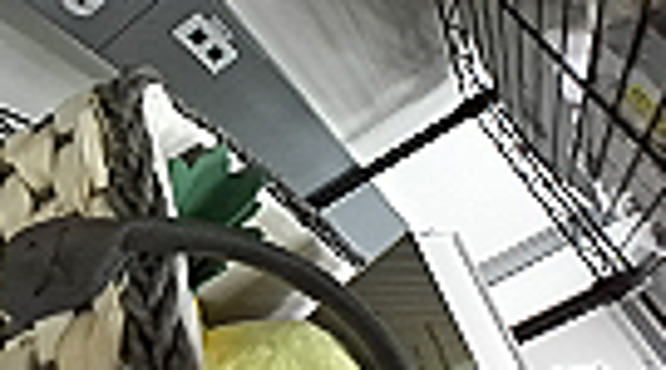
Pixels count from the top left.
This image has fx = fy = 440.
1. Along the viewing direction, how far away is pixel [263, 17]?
About 0.513 m from the camera.
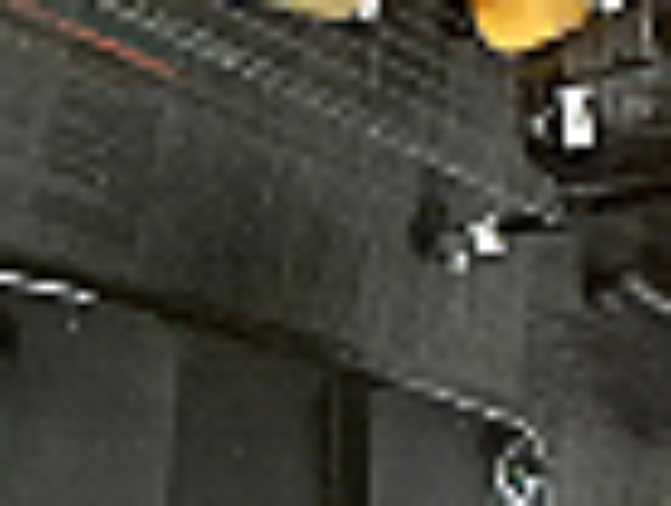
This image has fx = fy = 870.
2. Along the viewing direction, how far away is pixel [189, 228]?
About 0.989 m from the camera.
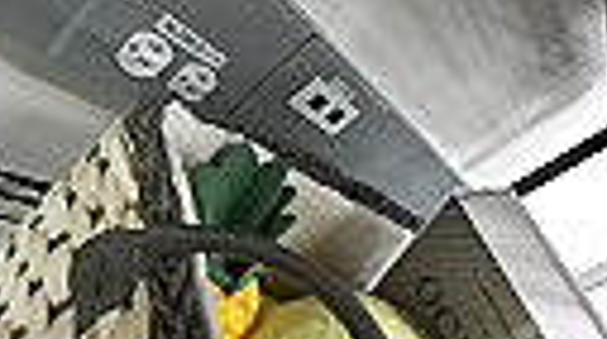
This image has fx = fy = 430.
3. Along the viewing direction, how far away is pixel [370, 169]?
About 0.470 m from the camera.
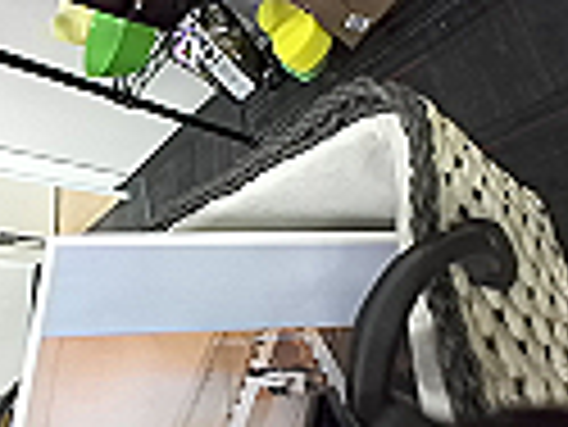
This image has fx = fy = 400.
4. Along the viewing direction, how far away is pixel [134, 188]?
About 2.080 m from the camera.
